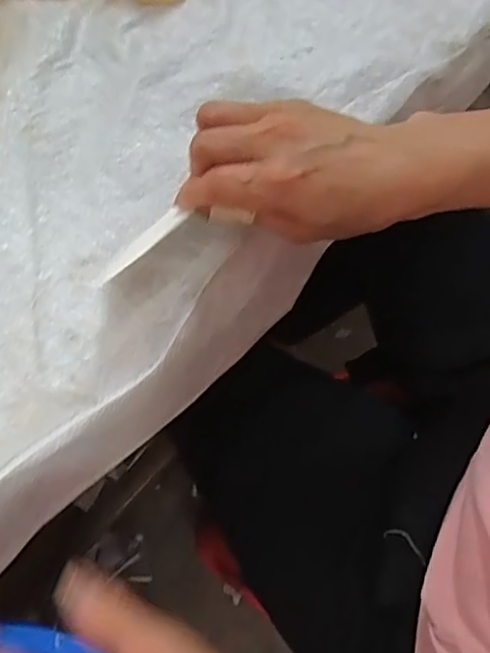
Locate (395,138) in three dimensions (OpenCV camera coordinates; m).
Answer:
(0.074, -0.094, 0.285)

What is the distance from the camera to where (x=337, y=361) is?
103.9cm

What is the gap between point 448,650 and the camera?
288mm

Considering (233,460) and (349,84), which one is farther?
(233,460)

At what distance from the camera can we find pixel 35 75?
34.8cm

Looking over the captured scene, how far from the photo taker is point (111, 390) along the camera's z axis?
0.297 meters

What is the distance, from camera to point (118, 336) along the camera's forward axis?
0.301m

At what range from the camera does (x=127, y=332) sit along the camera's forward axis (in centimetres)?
30.3

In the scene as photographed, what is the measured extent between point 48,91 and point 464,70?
283 mm

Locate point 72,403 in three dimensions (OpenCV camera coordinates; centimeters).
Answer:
(-9.1, 4.0, 28.9)

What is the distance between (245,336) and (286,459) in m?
0.126

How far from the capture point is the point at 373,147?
0.918 feet

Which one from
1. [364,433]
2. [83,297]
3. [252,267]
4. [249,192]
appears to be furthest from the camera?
[364,433]

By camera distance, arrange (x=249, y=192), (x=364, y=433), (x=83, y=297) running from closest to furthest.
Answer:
(x=249, y=192)
(x=83, y=297)
(x=364, y=433)

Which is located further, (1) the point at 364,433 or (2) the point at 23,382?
(1) the point at 364,433

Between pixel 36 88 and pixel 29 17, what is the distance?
6.7 cm

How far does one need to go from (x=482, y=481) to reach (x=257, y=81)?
268 millimetres

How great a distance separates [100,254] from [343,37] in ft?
0.727

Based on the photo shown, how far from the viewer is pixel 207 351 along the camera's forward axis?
1.150 feet

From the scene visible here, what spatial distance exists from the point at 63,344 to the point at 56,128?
14.2 centimetres

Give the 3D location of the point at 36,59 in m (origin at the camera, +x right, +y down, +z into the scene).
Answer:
(-0.136, -0.174, 0.352)

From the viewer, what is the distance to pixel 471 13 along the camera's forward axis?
39.0cm

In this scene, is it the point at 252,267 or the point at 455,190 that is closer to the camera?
the point at 455,190
